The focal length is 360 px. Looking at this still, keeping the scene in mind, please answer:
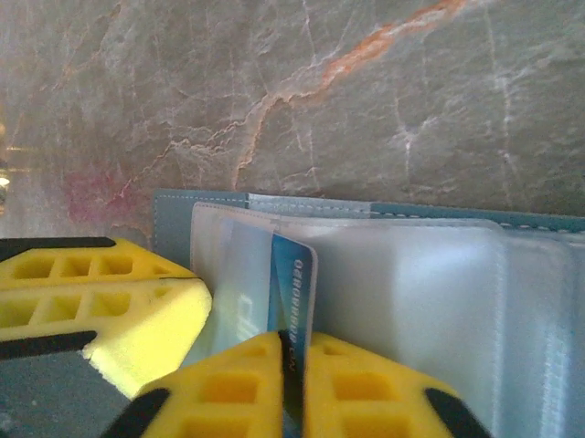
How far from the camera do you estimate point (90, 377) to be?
94 millimetres

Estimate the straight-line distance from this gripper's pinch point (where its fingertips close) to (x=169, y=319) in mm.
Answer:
41

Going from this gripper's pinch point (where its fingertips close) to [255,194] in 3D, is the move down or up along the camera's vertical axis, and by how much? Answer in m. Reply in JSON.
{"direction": "up", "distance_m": 0.042}

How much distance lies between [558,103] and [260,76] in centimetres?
7.8

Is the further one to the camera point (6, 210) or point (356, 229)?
point (6, 210)

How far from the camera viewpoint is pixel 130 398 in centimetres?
10.2

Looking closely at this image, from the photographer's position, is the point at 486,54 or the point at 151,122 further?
the point at 151,122

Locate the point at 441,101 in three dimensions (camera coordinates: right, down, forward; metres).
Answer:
(0.032, -0.025, 0.077)

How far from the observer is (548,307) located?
61 mm

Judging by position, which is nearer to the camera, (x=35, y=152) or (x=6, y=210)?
(x=35, y=152)

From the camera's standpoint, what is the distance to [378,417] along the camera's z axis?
0.06 metres

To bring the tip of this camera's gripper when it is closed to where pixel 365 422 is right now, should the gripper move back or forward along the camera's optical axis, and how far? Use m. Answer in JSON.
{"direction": "back", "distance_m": 0.035}

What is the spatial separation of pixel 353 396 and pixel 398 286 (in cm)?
2.4

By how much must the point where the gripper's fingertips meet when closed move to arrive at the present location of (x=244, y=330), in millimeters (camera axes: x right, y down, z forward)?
(-16, -1, 14)

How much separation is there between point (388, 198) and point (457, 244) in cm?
2.1

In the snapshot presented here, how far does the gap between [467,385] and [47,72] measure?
0.28 m

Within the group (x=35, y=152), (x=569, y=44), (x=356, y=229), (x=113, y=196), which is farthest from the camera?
(x=35, y=152)

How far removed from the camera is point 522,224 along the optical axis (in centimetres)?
6.8

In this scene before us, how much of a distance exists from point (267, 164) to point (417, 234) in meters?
0.05

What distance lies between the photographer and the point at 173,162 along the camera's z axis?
0.470 ft

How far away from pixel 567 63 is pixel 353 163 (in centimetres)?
4.6

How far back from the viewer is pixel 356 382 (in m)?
0.07

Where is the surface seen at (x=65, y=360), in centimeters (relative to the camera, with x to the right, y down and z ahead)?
(-5.8, 3.7, 8.9)

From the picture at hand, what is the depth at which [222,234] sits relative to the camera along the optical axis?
11.7 cm

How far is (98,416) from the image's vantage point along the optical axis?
0.10 m

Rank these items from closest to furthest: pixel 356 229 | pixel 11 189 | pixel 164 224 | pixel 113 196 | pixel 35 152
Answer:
pixel 356 229 < pixel 164 224 < pixel 113 196 < pixel 35 152 < pixel 11 189

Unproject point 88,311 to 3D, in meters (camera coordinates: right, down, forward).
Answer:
(-0.059, 0.027, 0.100)
